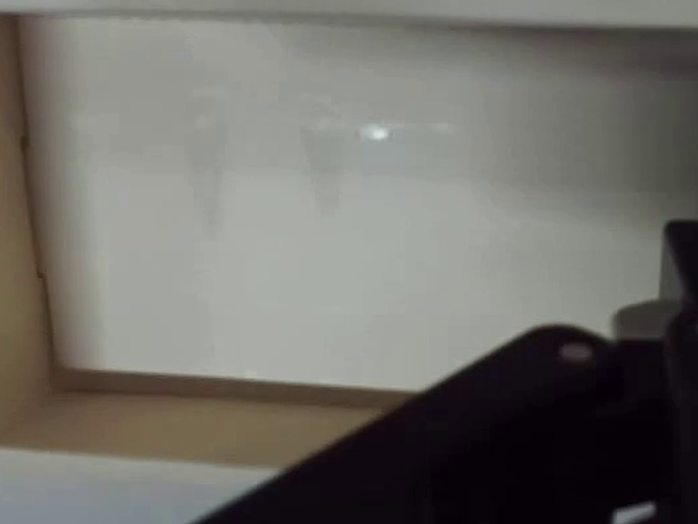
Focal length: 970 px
Say the depth of the spot at column 378, row 150.
1) 42.9cm
2) 63.8cm
3) 28.8cm
4) 19.4cm
Answer: 4
For this image, determine the depth of the spot at column 227, row 317.
1) 21.8cm
2) 40.8cm
Answer: 1
The spot at column 4, row 470 from the spot at column 4, row 288, distance?
1) 3.7cm
2) 6.5cm
3) 2.2cm
4) 11.1cm
Answer: 1
Depth reading at the spot at column 4, row 288?
1) 21.7cm
2) 42.4cm
3) 11.1cm
Answer: 1
